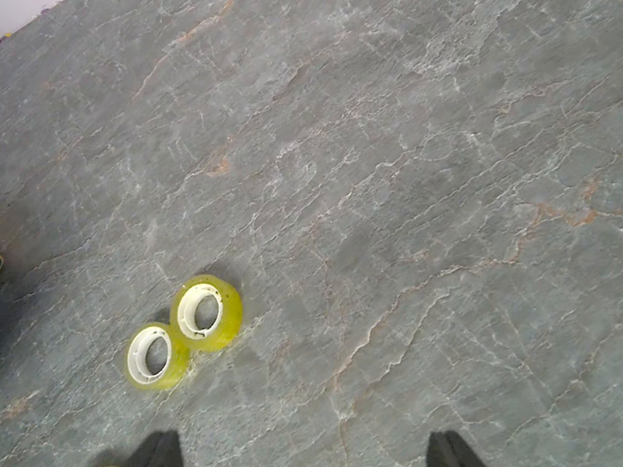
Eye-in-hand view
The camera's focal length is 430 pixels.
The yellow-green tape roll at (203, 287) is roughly 2.0in across.
